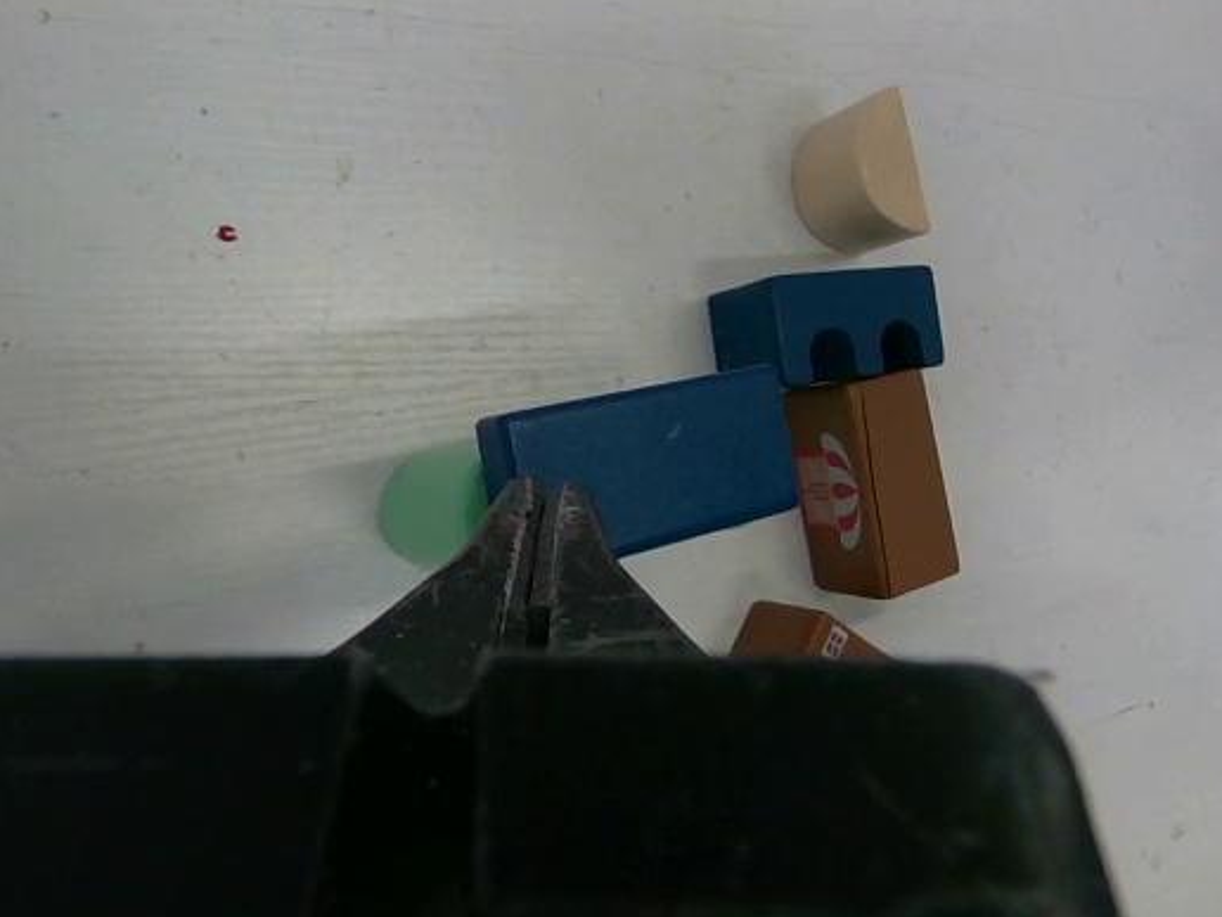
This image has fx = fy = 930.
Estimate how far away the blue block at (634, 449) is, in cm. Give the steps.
True size ~ 2.9 cm
Edge pixels: (624, 391), (653, 545)
Size in pixels = sqrt((653 - 624)**2 + (545 - 391)**2) = 157 px
Distance from the camera = focal length * true size / size in pixels = 930 * 2.9 / 157 = 17.2 cm
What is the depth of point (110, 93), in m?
0.20
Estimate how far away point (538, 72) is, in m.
0.25
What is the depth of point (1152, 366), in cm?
35.7
